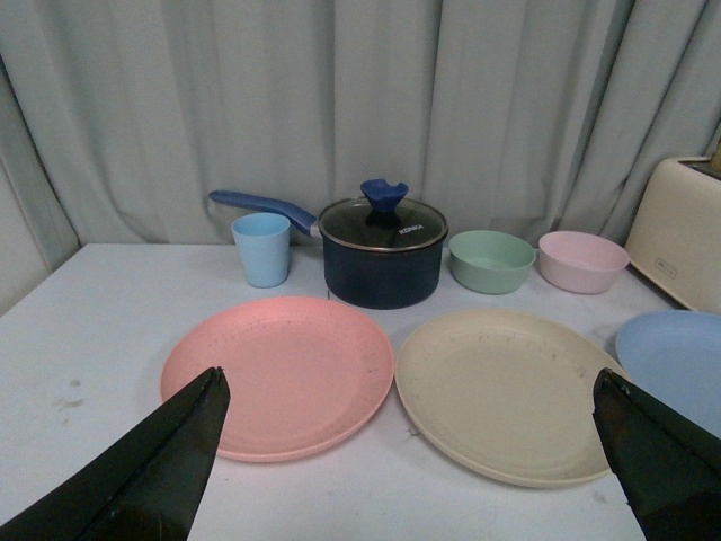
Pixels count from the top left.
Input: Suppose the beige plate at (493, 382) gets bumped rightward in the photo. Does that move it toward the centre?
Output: No
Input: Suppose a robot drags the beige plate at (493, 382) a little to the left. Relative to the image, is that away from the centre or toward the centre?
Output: Toward the centre
